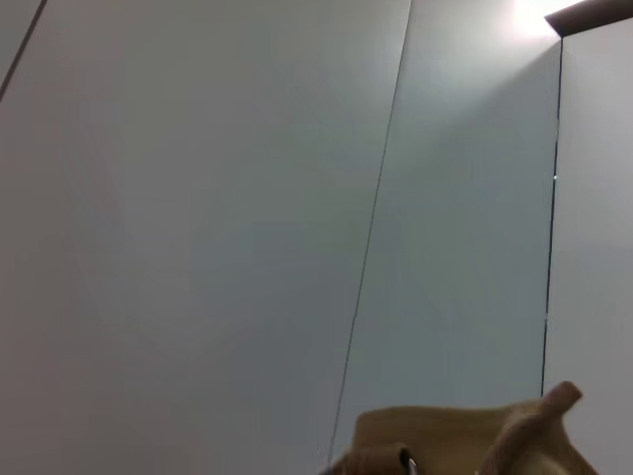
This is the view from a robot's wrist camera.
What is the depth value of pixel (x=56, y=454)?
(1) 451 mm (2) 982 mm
1
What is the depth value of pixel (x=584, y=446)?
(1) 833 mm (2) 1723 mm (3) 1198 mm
1
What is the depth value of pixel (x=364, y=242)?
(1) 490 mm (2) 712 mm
2
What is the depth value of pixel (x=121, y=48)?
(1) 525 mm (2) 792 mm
1
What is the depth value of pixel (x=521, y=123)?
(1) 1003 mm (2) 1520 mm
1
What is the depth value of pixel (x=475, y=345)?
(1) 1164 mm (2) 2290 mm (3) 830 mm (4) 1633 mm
3
